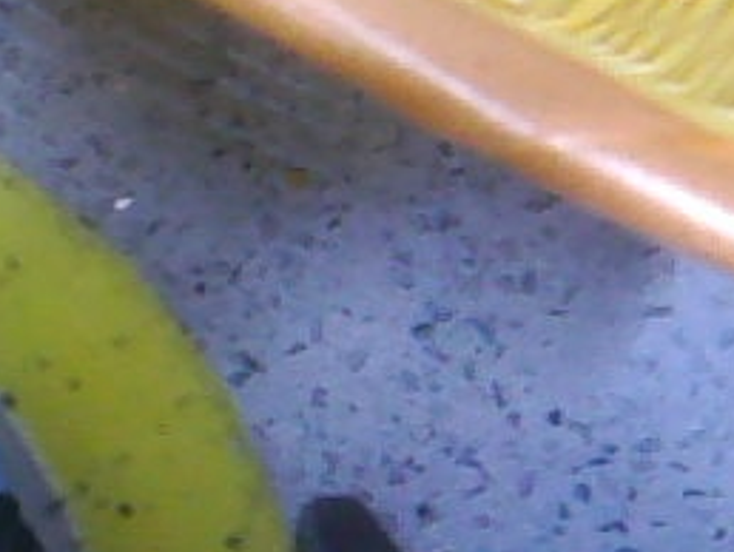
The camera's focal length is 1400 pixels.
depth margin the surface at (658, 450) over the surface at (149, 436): 6.3 cm
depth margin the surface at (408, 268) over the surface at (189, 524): 6.6 cm
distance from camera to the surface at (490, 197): 17.6 cm
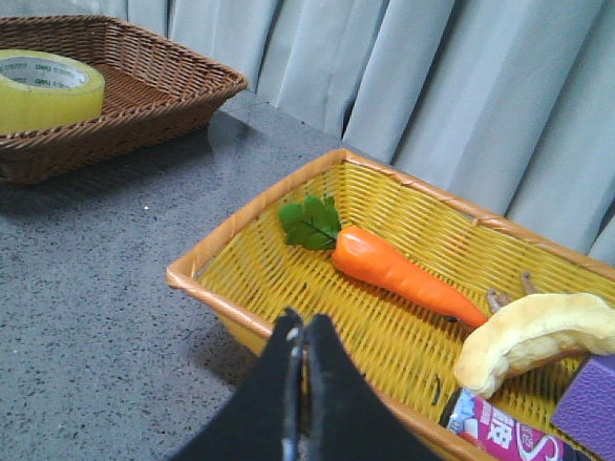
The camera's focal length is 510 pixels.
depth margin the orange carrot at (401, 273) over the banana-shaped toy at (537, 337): 5.5 cm
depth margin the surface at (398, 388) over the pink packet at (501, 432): 6.6 cm
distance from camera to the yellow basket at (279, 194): 41.1 cm
